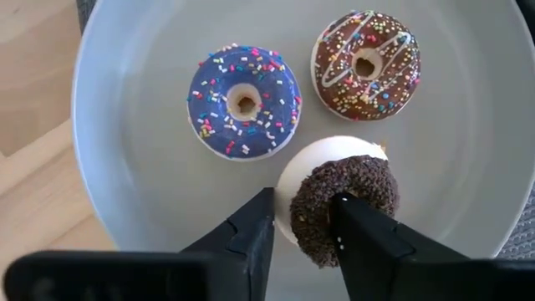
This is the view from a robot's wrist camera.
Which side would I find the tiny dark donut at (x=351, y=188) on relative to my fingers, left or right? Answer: right
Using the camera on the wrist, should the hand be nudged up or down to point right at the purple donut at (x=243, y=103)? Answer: up
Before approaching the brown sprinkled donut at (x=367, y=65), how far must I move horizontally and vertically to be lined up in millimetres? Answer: right 34 millimetres and up 51 millimetres
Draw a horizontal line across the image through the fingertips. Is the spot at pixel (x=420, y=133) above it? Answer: yes
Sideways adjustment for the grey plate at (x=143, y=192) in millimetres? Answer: left 69 millimetres
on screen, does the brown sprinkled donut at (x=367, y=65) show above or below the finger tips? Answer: above
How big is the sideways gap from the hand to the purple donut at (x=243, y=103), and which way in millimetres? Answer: left 22 millimetres
